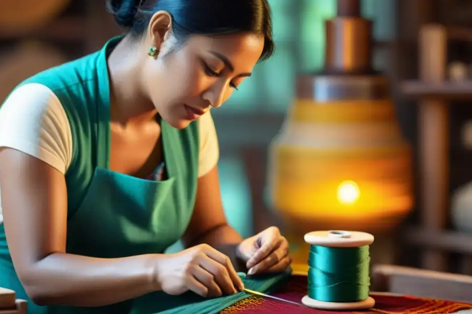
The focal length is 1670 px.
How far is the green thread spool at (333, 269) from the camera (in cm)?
231.3
